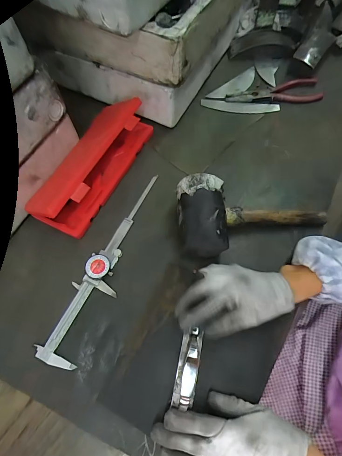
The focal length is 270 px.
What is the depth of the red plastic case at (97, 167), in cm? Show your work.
Edge pixels: (137, 97), (50, 226)
Physical span across the view ≈ 26.1 cm
Span in the image = √((137 − 50)² + (226 − 97)²) = 156 px
Distance from the camera = focal length × physical span / span in the image = 270 × 26.1 / 156 = 45.2 cm
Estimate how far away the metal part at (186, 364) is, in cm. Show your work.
Edge pixels: (195, 328), (180, 410)
Physical span across the view ≈ 10.1 cm
Span in the image = √((195 − 180)² + (410 − 328)²) = 83 px
Distance from the camera = focal length × physical span / span in the image = 270 × 10.1 / 83 = 32.9 cm
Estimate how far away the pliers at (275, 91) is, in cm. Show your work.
Edge pixels: (224, 99), (322, 93)
Physical span across the view ≈ 20.2 cm
Span in the image = √((322 − 224)² + (99 − 93)²) = 98 px
Distance from the camera = focal length × physical span / span in the image = 270 × 20.2 / 98 = 55.7 cm
